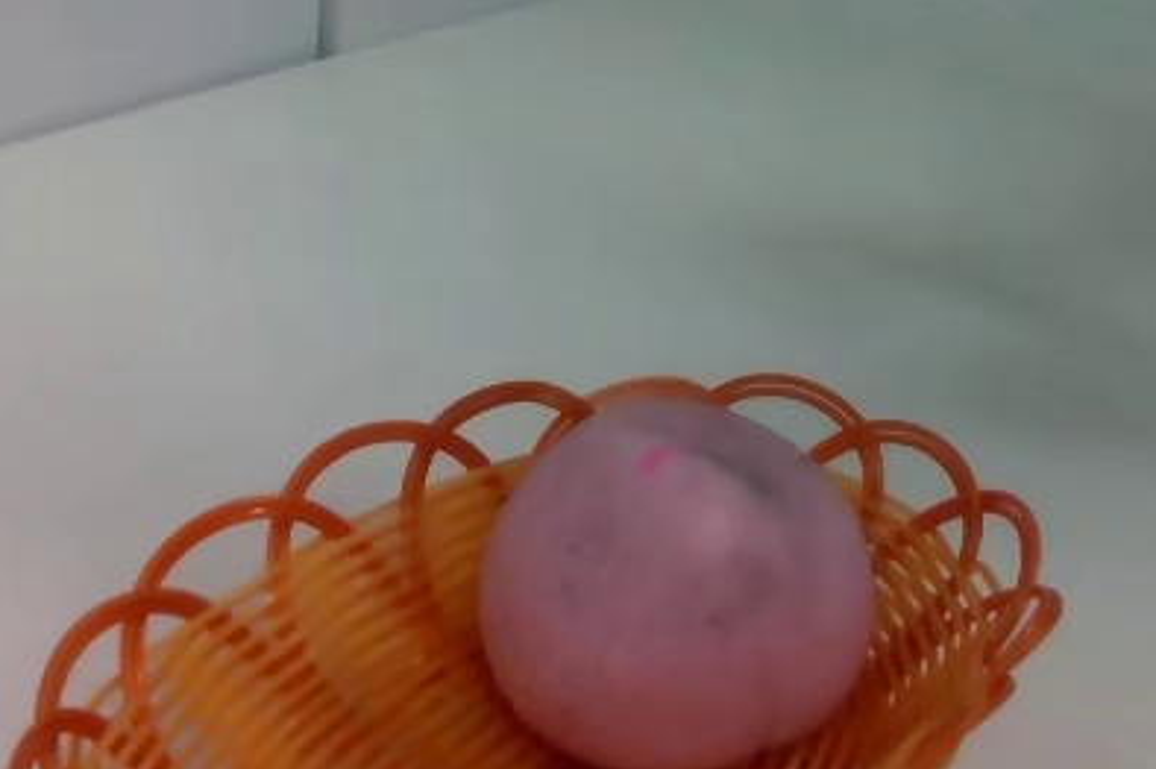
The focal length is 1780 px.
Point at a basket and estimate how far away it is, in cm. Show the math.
Pixel: (327, 694)
Endpoints: (101, 604), (1051, 591)
Apparent span = sqrt((1051 - 101)**2 + (604 - 591)**2) = 950 px
Actual span ~ 15.5 cm
Distance from the camera = focal length * actual span / apparent span = 1780 * 15.5 / 950 = 29.0 cm
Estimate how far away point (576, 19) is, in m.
0.712
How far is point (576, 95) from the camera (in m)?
0.625
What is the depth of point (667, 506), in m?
0.278
